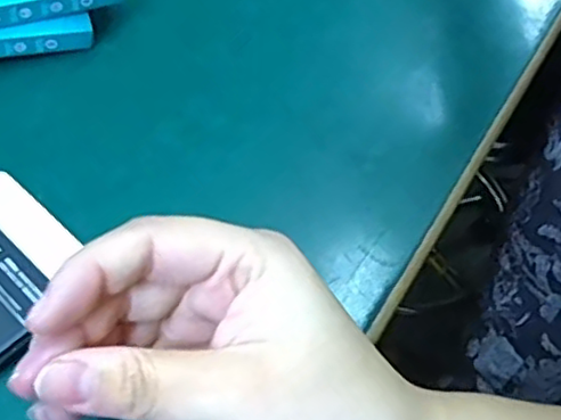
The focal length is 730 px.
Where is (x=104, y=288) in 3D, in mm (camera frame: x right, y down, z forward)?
(-50, 22, 201)

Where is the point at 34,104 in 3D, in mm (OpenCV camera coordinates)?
(-114, -49, 334)

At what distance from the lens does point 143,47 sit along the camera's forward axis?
0.365 m

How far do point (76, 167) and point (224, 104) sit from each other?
79mm

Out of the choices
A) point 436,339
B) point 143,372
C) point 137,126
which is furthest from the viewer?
point 436,339

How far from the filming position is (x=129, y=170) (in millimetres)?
319

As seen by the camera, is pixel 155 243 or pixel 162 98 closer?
pixel 155 243

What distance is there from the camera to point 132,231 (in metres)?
0.205

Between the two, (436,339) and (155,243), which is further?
(436,339)

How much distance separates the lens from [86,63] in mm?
353

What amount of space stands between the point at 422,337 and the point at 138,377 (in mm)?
791

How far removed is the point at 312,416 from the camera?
0.201 metres

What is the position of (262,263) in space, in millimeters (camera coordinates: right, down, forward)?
(-5, 16, 215)

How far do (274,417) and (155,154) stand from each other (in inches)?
6.43

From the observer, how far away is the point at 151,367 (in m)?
0.196

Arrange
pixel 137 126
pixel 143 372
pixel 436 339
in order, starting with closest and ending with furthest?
pixel 143 372, pixel 137 126, pixel 436 339

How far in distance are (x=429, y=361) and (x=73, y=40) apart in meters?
0.719

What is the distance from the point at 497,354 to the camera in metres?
0.790

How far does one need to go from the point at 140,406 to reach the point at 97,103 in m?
0.186

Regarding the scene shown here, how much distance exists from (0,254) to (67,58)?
119 mm

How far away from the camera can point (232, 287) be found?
8.45 inches

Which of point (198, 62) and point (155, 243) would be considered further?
point (198, 62)

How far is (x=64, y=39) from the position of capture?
0.349 metres
